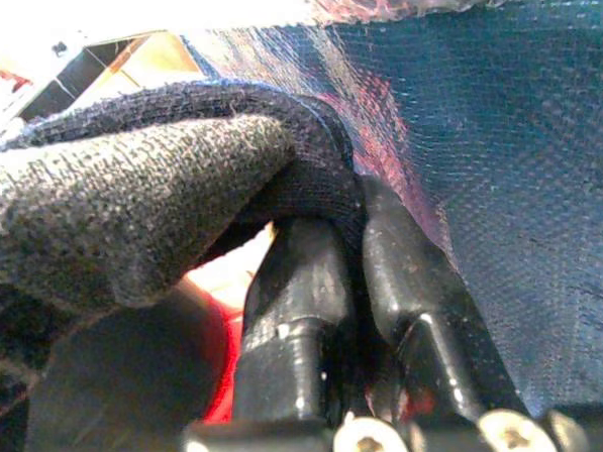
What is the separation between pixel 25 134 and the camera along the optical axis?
0.209 ft

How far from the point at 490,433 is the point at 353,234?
37 millimetres

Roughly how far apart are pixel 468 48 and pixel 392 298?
0.09 metres

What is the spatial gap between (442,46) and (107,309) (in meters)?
0.11

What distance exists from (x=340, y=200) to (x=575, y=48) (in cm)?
7.5

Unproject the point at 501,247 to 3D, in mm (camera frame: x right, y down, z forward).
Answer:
(98, 11, 198)

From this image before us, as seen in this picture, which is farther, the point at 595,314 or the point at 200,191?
the point at 595,314

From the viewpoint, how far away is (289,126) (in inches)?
2.71

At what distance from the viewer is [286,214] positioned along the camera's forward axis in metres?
0.07

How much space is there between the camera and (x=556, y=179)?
0.457 ft

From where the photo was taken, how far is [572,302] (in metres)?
0.19

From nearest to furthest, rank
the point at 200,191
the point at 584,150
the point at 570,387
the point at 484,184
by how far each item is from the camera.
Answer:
1. the point at 200,191
2. the point at 584,150
3. the point at 484,184
4. the point at 570,387

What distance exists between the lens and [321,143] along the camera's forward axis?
0.232 ft

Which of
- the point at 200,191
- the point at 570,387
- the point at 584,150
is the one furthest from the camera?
the point at 570,387

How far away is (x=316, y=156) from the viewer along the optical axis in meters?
0.07

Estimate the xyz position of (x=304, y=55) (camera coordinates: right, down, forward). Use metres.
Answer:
(0.001, -0.083, 0.196)

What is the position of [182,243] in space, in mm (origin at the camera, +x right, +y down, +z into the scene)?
(-17, 3, 59)

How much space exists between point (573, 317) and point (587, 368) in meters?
0.06

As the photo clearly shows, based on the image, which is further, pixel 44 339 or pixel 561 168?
pixel 561 168

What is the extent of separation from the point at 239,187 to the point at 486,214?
0.16 metres

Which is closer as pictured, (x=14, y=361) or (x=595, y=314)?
(x=14, y=361)

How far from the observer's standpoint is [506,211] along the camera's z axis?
0.570ft

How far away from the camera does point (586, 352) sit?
218 mm
